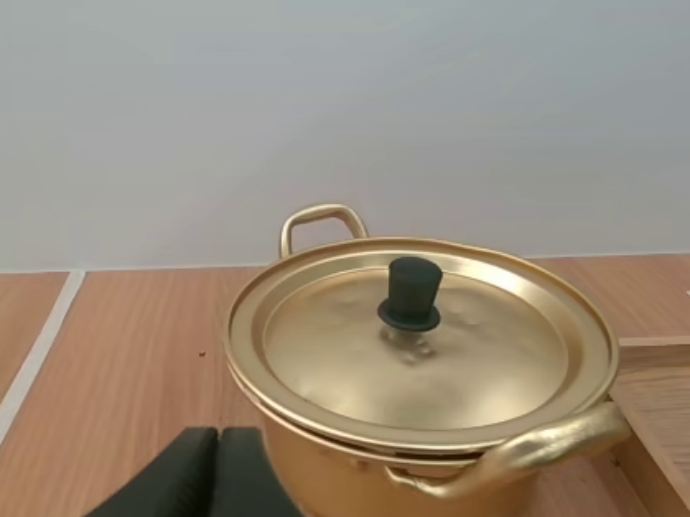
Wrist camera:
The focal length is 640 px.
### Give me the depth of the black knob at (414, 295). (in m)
0.275 m.

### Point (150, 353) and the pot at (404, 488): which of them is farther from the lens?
Point (150, 353).

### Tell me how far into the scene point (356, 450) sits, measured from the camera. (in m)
0.222 m.

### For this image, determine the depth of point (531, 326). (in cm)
29.5 cm.

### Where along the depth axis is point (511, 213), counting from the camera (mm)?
495 mm.

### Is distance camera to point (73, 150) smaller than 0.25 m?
No.

